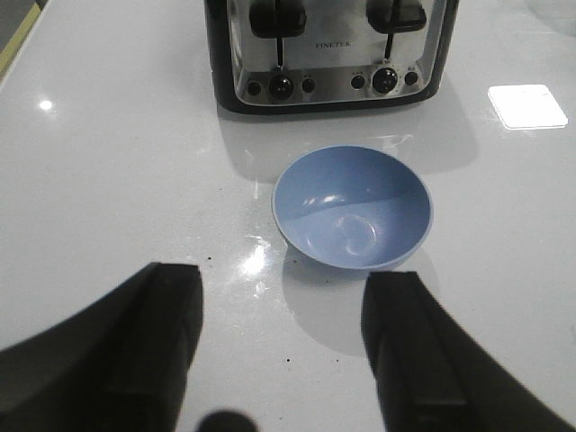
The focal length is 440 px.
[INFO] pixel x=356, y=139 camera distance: 0.502 meters
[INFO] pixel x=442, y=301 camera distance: 0.374 meters
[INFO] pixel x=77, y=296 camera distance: 0.382 meters
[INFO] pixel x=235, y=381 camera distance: 0.336 meters
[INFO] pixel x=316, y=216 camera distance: 0.423 meters
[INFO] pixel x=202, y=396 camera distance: 0.330 meters
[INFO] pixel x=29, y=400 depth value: 0.061 meters
